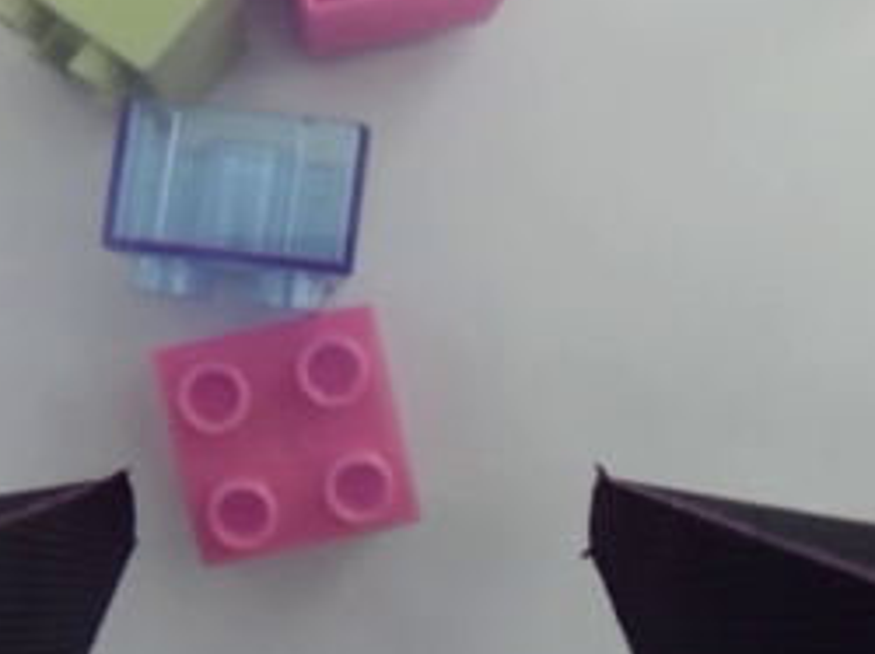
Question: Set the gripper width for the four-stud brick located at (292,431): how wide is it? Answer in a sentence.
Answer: It measures about 3.1 cm.

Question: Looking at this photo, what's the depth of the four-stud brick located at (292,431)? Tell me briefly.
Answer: Roughly 10.5 cm.

